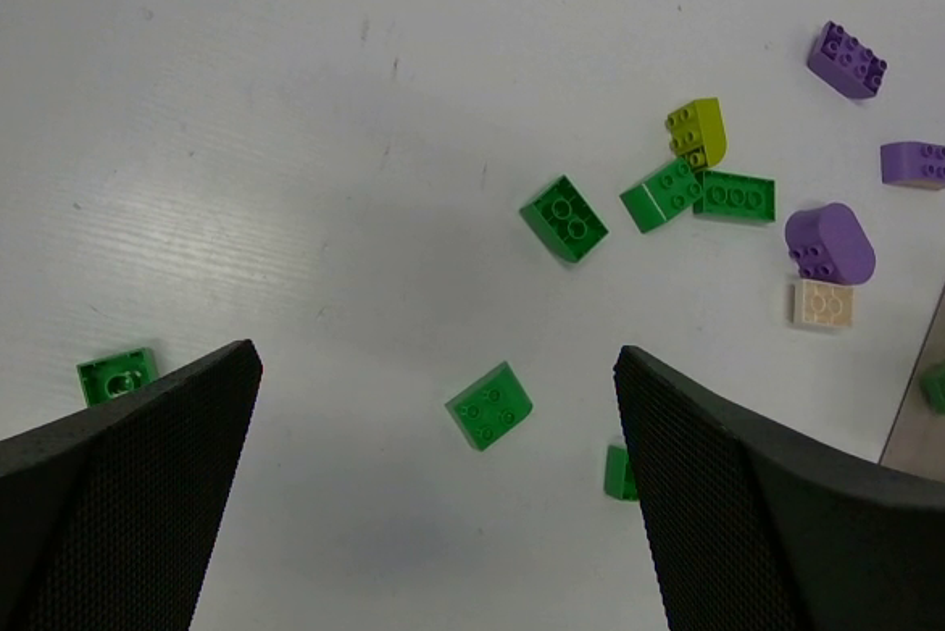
Should a centred tool travel away from or towards the left side of the frame to grab the dark green lego at (620, 484)?
[A] towards
[B] away from

B

To guide a person at the camera from the dark green lego at (620, 484) to the purple rounded brick at (828, 246), do I say go left or right?
[A] left
[B] right

B

Would telling the robot to swing its gripper rightward in the camera frame send it away from it or toward it, with respect to the purple rounded brick at (828, 246)?
[A] away from it
[B] toward it

B

Turn the image a quarter turn counterclockwise. Which of the partly hidden green brick at (495, 402) or the purple rounded brick at (828, 246) would then be further right?
[A] the partly hidden green brick
[B] the purple rounded brick

A

